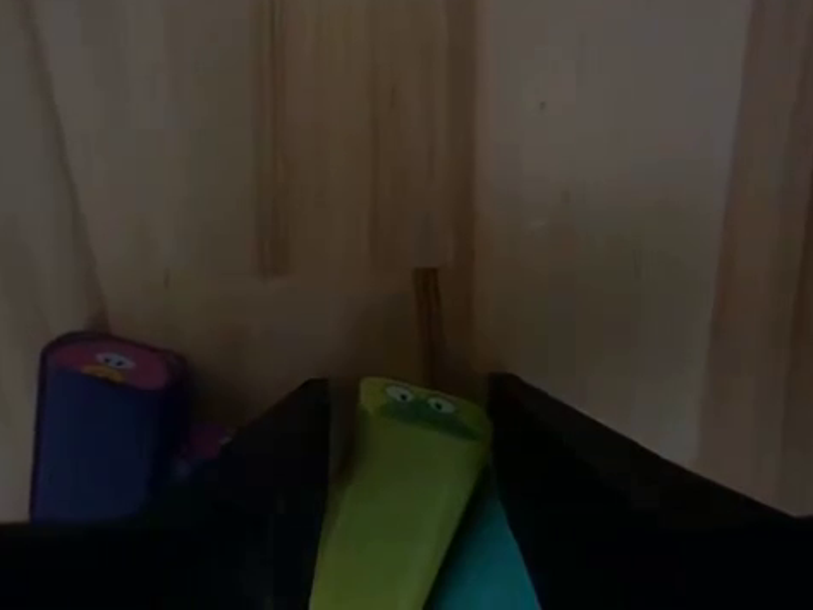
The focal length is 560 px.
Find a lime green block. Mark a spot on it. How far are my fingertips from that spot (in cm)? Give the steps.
Where the fingertips would meet: at (411, 403), depth ≈ 11.0 cm
Lime green block: at (399, 497), depth ≈ 9.5 cm
Ahead = object depth - fingertip depth = 9.5 - 11.0 = -1.5 cm
Right of the fingertips ≈ -0.3 cm
Down from the fingertips ≈ 1.4 cm
Total distance = sqrt(ahead^2 + right^2 + down^2) = sqrt((-1.5)^2 + (-0.3)^2 + 1.4^2) = 2.1 cm
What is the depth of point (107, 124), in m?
0.092
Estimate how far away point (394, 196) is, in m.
0.093
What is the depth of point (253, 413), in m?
0.109
